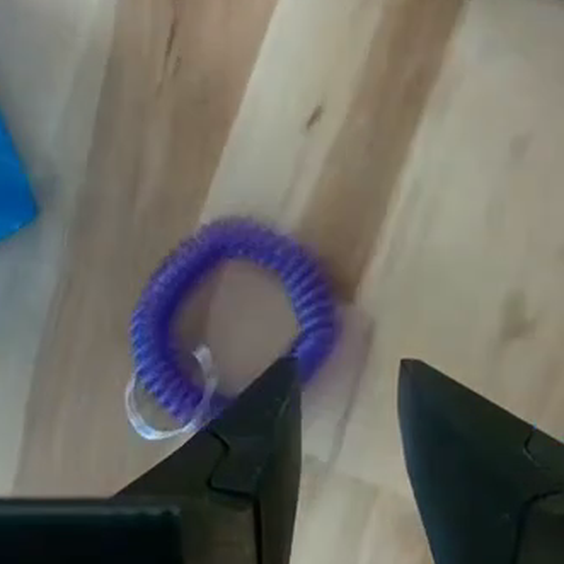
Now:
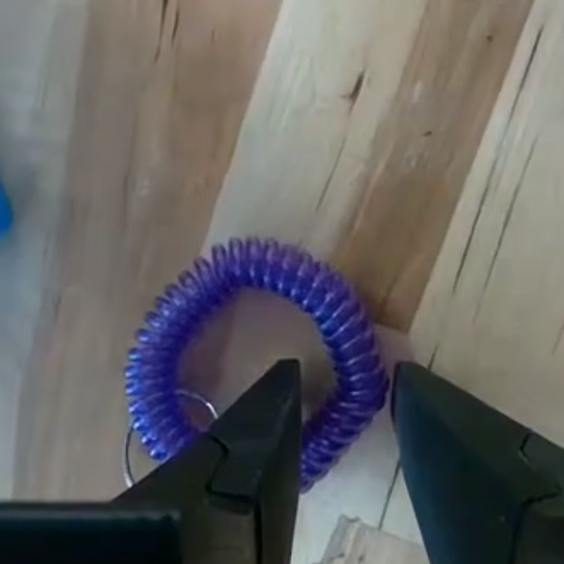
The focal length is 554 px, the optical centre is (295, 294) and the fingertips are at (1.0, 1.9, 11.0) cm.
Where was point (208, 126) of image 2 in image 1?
[199, 144]
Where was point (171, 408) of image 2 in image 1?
[170, 364]
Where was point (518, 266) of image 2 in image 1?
[438, 251]
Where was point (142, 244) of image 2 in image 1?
[143, 232]
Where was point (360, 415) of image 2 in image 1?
[317, 366]
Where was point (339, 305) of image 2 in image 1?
[303, 275]
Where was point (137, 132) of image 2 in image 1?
[143, 147]
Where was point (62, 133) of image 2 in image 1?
[82, 149]
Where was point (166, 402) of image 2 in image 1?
[164, 360]
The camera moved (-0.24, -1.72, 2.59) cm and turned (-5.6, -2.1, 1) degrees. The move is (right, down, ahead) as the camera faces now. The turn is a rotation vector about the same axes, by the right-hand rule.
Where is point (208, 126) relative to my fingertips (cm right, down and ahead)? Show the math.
Same point in image 1: (199, 144)
Lens distortion: small
Corrected for the turn = (199, 144) rotated by (5.6, 2.1, -1) degrees = (214, 87)
Disparity in y = 87 − 126 = -39 px
Pixels from centre = 87 − 294 = -207 px
Depth = (focal length × move down − pixels from centre × move ahead) / disparity = (554 × (-1.72) − (-207) × 2.59) / (-39) = (-952.88 − (-536.13)) / (-39) = -416.75 / (-39) = 10.7 cm
Right of the camera = (x − centre x) × depth / focal length = (208 − 295) × 10.7 / 554 = -1.7 cm
Down from the camera = (y − centre y) × depth / focal length = (126 − 294) × 10.7 / 554 = -3.2 cm
Offset = (right, down, depth) − fingertips = (-1.7, -3.2, 10.7) − (1.0, 1.9, 11.0) = (-2.7, -5.1, -0.3) cm
Between the fingers? no
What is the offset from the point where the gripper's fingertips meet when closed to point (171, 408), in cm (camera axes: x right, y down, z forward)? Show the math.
Same point in image 1: (170, 364)
Lens distortion: small
Corrected for the turn = (170, 364) rotated by (5.6, 2.1, -1) degrees = (193, 311)
Disparity in y = 311 − 408 = -97 px
Pixels from centre = 311 − 294 = 17 px
Depth = (focal length × move down − pixels from centre × move ahead) / disparity = (554 × (-1.72) − 17 × 2.59) / (-97) = (-952.88 − 44.03) / (-97) = -996.91 / (-97) = 10.3 cm
Right of the camera = (x − centre x) × depth / focal length = (171 − 295) × 10.3 / 554 = -2.3 cm
Down from the camera = (y − centre y) × depth / focal length = (408 − 294) × 10.3 / 554 = 2.1 cm
Offset = (right, down, depth) − fingertips = (-2.3, 2.1, 10.3) − (1.0, 1.9, 11.0) = (-3.3, 0.2, -0.7) cm
Between the fingers? maybe
